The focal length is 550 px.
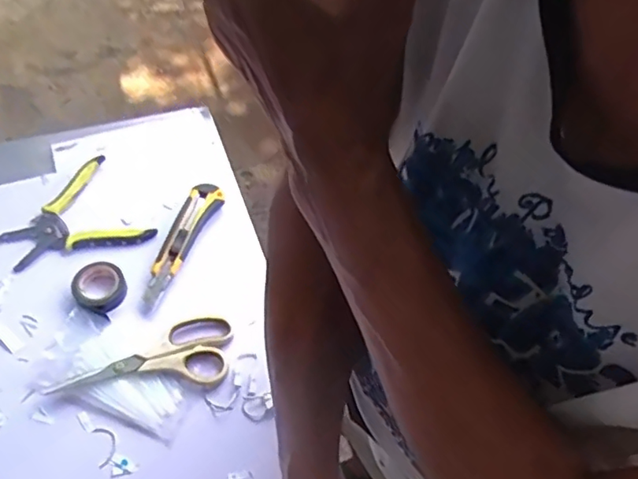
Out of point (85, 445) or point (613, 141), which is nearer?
point (613, 141)

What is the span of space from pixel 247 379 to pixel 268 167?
119.4 centimetres

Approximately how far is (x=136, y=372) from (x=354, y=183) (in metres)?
0.414

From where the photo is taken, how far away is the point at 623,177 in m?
0.180

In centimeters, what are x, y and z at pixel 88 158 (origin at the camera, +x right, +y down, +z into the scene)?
(-29.6, -10.4, 70.9)

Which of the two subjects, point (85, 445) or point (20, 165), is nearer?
point (85, 445)

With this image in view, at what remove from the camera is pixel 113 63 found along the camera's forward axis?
2009mm

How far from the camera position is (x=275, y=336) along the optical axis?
1.267 feet

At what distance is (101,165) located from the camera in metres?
0.707

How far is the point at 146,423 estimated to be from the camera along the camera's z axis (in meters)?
0.540

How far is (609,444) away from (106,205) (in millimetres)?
581

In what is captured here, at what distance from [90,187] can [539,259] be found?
586 millimetres

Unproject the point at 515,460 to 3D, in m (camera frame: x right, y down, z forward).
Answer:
(0.083, 0.093, 0.234)

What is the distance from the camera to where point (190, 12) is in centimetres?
216.4

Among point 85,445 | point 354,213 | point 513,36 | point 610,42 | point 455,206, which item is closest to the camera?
point 610,42

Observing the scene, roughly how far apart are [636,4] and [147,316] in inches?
21.09

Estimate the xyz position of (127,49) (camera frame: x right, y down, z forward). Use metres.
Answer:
(-0.709, -0.706, 2.049)

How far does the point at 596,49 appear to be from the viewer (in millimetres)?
184

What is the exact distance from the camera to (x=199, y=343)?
580mm

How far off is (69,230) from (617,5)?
2.000ft

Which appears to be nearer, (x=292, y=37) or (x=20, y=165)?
(x=292, y=37)

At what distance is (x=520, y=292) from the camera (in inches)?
10.83

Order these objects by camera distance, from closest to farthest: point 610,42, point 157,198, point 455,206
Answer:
1. point 610,42
2. point 455,206
3. point 157,198
